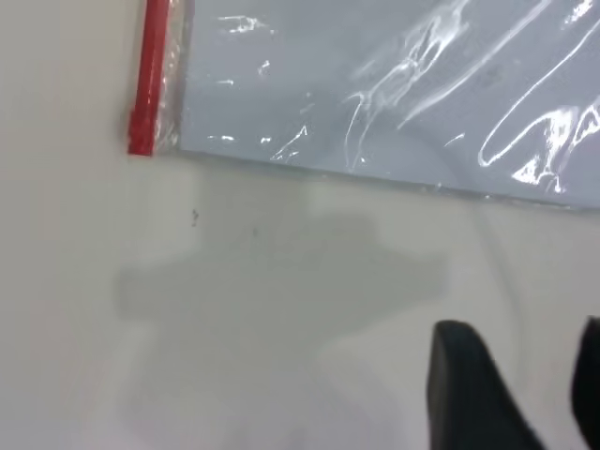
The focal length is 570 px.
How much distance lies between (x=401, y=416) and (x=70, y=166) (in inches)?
7.34

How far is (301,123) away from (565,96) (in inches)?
4.64

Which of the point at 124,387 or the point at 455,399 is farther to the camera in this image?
the point at 124,387

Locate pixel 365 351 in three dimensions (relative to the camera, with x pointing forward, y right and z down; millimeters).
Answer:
(268, 27, 56)

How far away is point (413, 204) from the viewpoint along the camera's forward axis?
0.26m

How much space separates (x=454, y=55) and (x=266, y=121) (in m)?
0.08

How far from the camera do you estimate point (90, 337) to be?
246 millimetres

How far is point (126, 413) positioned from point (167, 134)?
0.12 m

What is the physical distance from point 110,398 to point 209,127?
0.12 m

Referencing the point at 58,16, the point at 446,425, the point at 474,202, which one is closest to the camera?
the point at 446,425

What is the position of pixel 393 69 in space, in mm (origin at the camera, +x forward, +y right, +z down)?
(241, 36, -68)

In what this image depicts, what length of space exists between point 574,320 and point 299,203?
0.15m

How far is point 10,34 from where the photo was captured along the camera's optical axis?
22.1cm

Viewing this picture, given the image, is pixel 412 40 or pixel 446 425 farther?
pixel 412 40

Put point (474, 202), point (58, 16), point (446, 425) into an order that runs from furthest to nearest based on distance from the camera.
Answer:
point (474, 202) > point (58, 16) > point (446, 425)

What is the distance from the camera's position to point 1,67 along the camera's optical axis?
222 millimetres

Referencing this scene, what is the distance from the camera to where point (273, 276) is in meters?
0.26

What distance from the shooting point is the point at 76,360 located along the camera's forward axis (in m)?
0.25

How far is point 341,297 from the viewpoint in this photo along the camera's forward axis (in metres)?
0.26

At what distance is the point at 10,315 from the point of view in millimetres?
238

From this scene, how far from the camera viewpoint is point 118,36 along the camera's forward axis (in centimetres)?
22.6

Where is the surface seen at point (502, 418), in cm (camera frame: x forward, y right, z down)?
(8.8, 3.0, 2.9)

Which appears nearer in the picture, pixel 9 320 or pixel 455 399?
pixel 455 399
